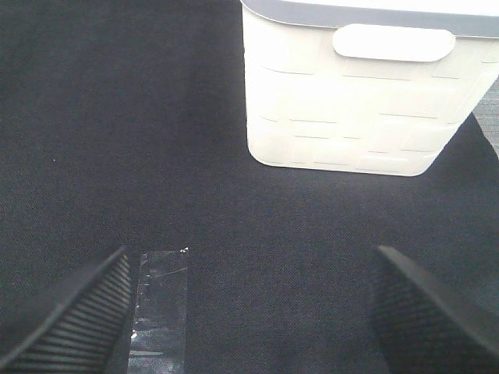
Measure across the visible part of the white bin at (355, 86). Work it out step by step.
Actual size: about 21.3 cm
Edges: (245, 88), (489, 88)
Apparent size = 489 - 245 = 244 px
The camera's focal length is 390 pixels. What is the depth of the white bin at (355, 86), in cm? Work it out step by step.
Distance from the camera = focal length * actual size / apparent size = 390 * 21.3 / 244 = 34.0 cm
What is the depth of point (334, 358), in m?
0.321
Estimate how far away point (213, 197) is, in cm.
41.8
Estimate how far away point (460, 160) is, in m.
0.474
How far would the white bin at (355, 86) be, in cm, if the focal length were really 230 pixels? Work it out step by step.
Distance from the camera = focal length * actual size / apparent size = 230 * 21.3 / 244 = 20.1 cm
